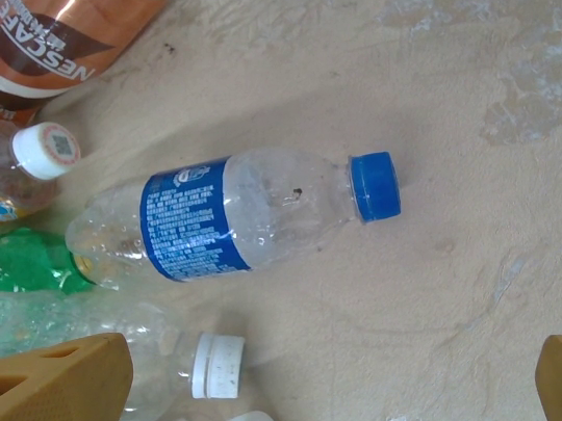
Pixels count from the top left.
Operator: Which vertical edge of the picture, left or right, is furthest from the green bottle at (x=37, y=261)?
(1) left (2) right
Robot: 2
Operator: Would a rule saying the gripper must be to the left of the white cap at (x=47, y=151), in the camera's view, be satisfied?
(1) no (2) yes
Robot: 1
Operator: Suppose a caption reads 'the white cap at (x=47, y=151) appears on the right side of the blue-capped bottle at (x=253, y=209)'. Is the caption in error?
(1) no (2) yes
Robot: 2
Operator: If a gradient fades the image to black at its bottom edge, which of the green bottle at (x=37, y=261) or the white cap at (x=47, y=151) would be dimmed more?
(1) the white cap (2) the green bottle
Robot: 2
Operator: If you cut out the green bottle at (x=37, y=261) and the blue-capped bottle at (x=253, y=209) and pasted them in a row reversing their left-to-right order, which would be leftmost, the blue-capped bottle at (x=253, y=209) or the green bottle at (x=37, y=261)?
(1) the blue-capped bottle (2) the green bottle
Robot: 1
